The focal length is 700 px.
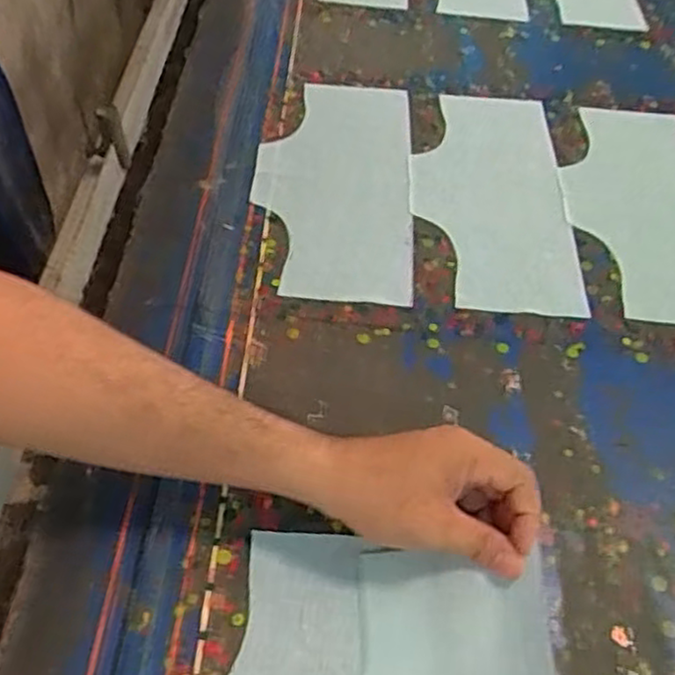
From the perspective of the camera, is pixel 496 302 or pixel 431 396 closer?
pixel 431 396

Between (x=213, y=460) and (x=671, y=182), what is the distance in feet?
1.903

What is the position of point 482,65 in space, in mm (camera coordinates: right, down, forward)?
(174, -327, 844)

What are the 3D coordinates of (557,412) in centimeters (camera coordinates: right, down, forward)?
(17.2, 5.9, 54.9)

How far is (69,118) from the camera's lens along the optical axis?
1704mm

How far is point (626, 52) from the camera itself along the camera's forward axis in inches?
35.64

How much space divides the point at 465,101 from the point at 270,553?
21.99 inches

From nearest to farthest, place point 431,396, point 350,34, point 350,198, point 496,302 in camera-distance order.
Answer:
point 431,396 < point 496,302 < point 350,198 < point 350,34

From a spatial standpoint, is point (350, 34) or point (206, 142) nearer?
point (206, 142)

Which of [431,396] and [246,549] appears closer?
[246,549]

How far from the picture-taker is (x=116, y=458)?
1.347 feet

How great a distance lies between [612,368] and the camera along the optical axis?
0.578 meters

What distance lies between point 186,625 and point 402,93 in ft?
1.933

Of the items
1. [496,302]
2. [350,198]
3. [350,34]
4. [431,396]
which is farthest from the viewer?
[350,34]

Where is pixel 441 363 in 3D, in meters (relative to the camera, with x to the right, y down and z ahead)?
(0.084, 0.021, 0.564)

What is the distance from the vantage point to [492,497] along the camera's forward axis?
446 mm

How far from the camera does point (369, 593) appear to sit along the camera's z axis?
0.438m

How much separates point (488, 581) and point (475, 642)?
3.6 cm

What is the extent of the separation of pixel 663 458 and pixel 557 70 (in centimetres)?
52.8

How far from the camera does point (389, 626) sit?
0.426 m

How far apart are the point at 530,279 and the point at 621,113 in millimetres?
329

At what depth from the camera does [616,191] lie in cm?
71.8

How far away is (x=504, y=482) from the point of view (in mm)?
416
